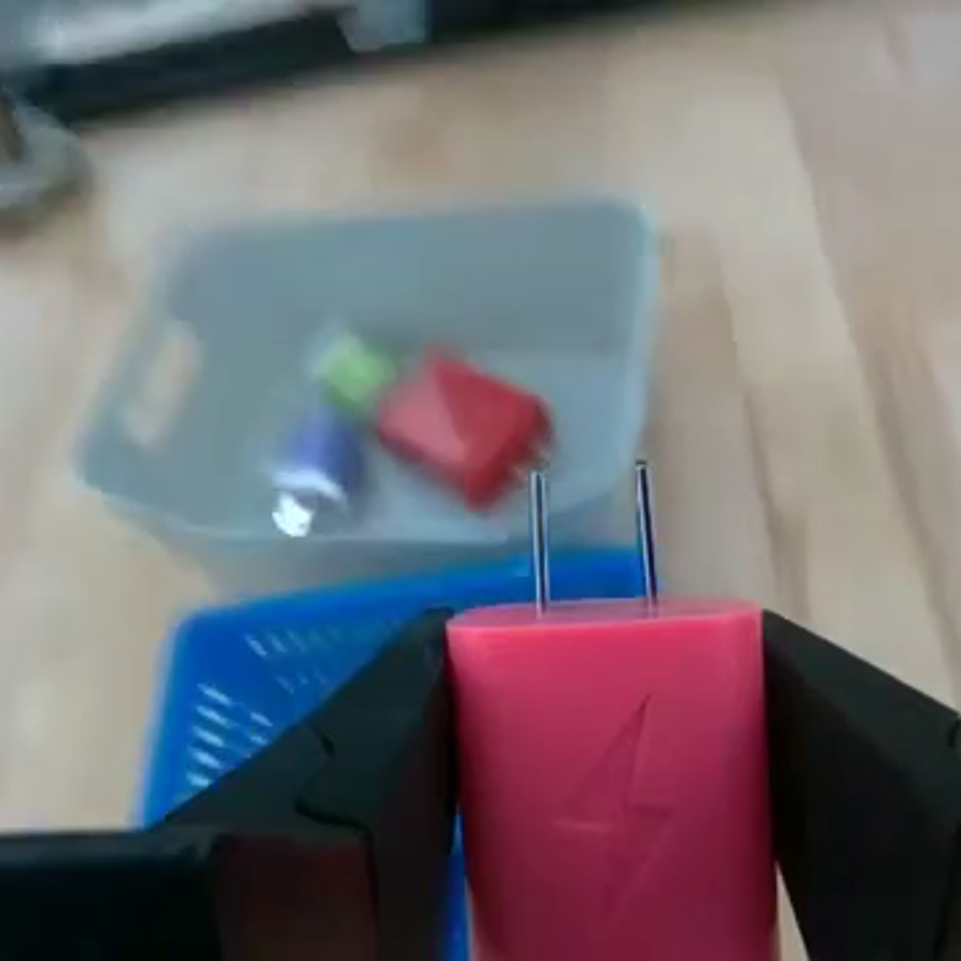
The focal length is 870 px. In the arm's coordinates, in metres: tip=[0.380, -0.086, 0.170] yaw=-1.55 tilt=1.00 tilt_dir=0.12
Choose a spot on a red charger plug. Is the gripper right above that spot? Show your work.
Red charger plug: pixel (607, 762)
Spot straight below the gripper: (594, 640)
Offset right in the picture ~ 0.002 m
Offset up in the picture ~ -0.021 m
Picture right, in the arm's axes = (cos(yaw), sin(yaw)) = (cos(-1.55), sin(-1.55)) = (0.021, -1.000)
Picture up, in the arm's axes = (-sin(yaw), cos(yaw)) = (1.000, 0.021)
Move = offset right * picture right + offset up * picture up = 0.002 * (0.021, -1.000) + (-0.021) * (1.000, 0.021) = (-0.021, -0.002) m
Target = tip + move = (0.380, -0.086) + (-0.021, -0.002) = (0.359, -0.088) m
Distance to move = sqrt((-0.021)**2 + (-0.002)**2) = 0.021 m
Lined up (within 0.02 m)? 0.021 >= 0.02, so no
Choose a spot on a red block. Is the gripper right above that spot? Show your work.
Red block: pixel (463, 423)
Spot straight below the gripper: (594, 640)
Offset right in the picture ~ -0.054 m
Offset up in the picture ~ 0.169 m
Picture right, in the arm's axes = (cos(yaw), sin(yaw)) = (cos(-1.55), sin(-1.55)) = (0.021, -1.000)
Picture up, in the arm's axes = (-sin(yaw), cos(yaw)) = (1.000, 0.021)
Move = offset right * picture right + offset up * picture up = -0.054 * (0.021, -1.000) + 0.169 * (1.000, 0.021) = (0.168, 0.058) m
Target = tip + move = (0.380, -0.086) + (0.168, 0.058) = (0.548, -0.028) m
Distance to move = sqrt(0.168**2 + 0.058**2) = 0.178 m
Lined up (within 0.02 m)? 0.178 >= 0.02, so no
